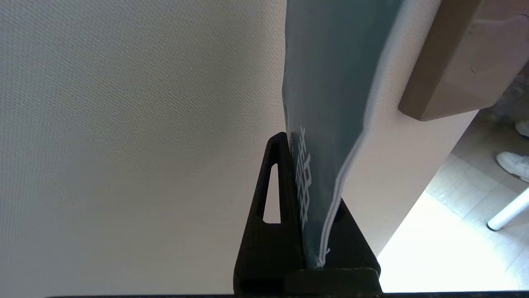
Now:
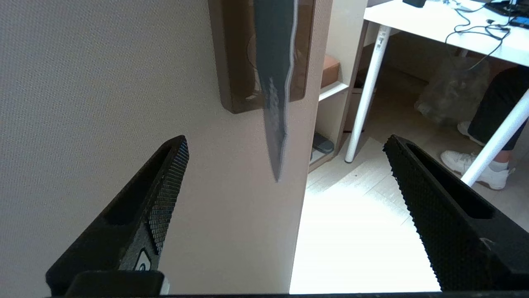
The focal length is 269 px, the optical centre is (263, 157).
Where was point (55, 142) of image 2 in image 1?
[235, 149]
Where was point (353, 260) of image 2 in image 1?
[401, 261]
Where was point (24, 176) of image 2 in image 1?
[192, 185]
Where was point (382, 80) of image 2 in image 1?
hidden
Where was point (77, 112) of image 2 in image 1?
[270, 116]
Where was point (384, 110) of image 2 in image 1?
hidden
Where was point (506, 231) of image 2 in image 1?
on the gripper
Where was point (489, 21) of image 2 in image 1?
out of view
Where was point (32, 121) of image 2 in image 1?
[225, 125]
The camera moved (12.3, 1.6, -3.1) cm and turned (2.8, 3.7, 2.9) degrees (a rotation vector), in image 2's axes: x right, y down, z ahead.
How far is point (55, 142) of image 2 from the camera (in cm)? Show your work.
Same point in image 1: (235, 149)
Lens distortion: small
With the camera's turn undone = (235, 149) rotated by (-2.8, -3.7, -2.9) degrees = (217, 164)
Parallax in x = 217 - 55 = 162 px
Pixels from centre = 217 - 263 = -46 px
Depth = (focal length * move right - pixels from centre * move ahead) / parallax = (269 * 12.3 - (-46) * (-3.1)) / 162 = (3308.7 - 142.6) / 162 = 3166.1 / 162 = 19.5 cm
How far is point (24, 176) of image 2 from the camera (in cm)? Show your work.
Same point in image 1: (192, 185)
Lens distortion: small
With the camera's turn undone = (192, 185) rotated by (-2.8, -3.7, -2.9) degrees = (174, 203)
Parallax in x = 174 - 24 = 150 px
Pixels from centre = 174 - 263 = -89 px
Depth = (focal length * move right - pixels from centre * move ahead) / parallax = (269 * 12.3 - (-89) * (-3.1)) / 150 = (3308.7 - 275.9) / 150 = 3032.8 / 150 = 20.2 cm
